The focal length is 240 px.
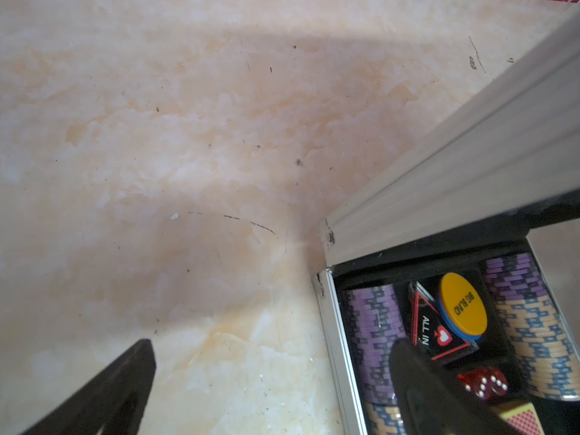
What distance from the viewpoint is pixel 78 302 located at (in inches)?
6.43

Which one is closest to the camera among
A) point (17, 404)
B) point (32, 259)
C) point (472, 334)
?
point (17, 404)

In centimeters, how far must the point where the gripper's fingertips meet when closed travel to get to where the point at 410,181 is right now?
9.4

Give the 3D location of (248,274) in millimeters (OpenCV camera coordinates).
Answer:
(-35, 44, 201)

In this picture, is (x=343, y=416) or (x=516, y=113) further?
(x=343, y=416)

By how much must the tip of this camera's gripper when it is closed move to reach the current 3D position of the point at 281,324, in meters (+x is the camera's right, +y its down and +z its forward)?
(0.001, 0.031, 0.102)

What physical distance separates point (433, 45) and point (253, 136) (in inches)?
12.24

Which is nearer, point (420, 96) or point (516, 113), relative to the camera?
point (516, 113)

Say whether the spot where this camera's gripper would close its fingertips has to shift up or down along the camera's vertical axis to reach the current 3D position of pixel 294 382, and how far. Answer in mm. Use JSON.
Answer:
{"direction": "down", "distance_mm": 68}

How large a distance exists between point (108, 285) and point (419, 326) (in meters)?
0.248

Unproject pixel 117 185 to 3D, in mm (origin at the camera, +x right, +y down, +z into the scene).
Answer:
(-147, -26, 194)

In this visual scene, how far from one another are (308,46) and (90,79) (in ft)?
0.794

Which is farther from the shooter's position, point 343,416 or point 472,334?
point 472,334

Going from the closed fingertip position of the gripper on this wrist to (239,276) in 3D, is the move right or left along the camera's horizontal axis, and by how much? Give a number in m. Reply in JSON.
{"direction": "left", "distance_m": 0.034}

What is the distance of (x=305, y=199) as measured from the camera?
0.236 metres

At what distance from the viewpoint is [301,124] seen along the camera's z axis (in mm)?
262

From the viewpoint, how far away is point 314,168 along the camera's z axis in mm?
250

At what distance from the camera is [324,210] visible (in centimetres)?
23.8

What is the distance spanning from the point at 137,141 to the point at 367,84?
10.53 inches

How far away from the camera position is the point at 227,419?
6.64 inches

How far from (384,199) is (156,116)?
21.4cm

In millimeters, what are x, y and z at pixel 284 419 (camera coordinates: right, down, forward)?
(-5, 137, 178)

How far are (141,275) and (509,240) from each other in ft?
1.023

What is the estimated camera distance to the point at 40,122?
0.629ft

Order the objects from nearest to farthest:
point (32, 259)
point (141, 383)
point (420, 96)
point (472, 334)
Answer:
point (141, 383), point (32, 259), point (472, 334), point (420, 96)

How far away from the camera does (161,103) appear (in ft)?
0.744

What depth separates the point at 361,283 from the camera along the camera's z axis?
19.1 cm
